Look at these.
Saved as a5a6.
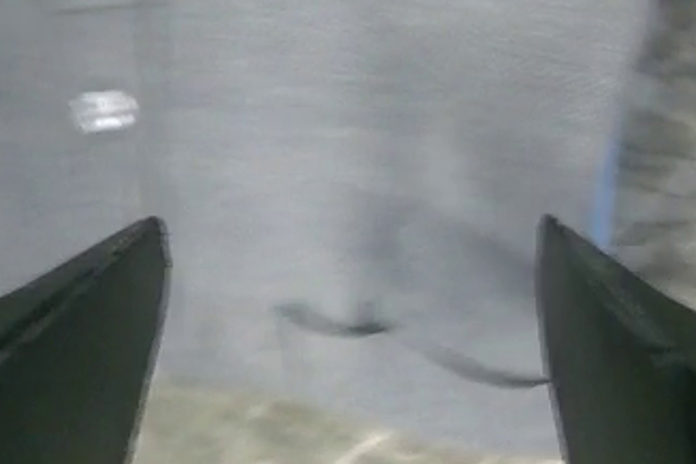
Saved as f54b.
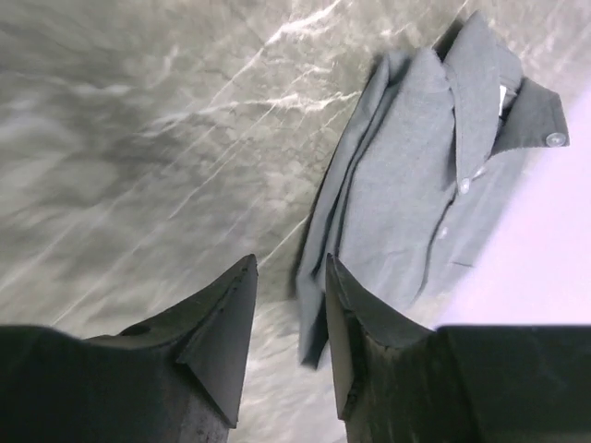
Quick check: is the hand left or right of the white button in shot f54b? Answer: left
